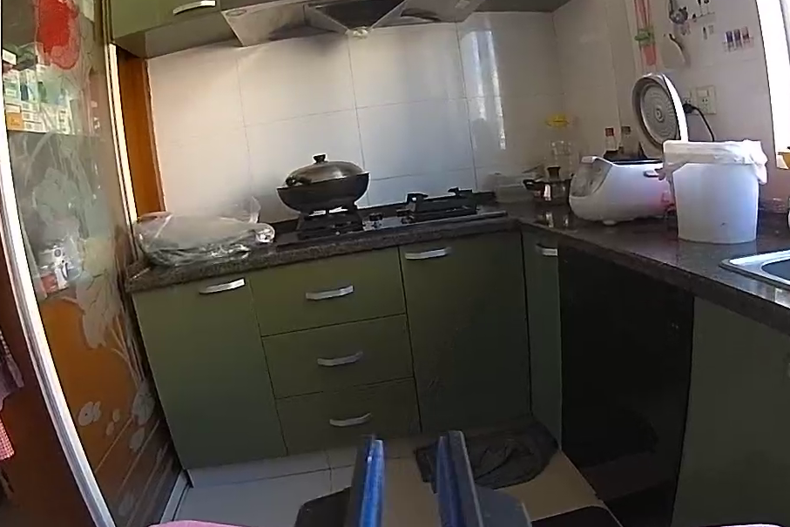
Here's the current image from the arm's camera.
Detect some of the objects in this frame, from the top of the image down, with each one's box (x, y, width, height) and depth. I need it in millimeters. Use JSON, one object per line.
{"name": "clear plastic bag", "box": [664, 139, 103, 46], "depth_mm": 1021}
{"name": "white plastic bucket", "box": [665, 140, 101, 104], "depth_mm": 971}
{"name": "white rice cooker", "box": [570, 157, 103, 67], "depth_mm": 1289}
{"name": "black wok", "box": [278, 173, 91, 40], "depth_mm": 1754}
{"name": "clear plastic bag", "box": [133, 199, 142, 68], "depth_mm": 1640}

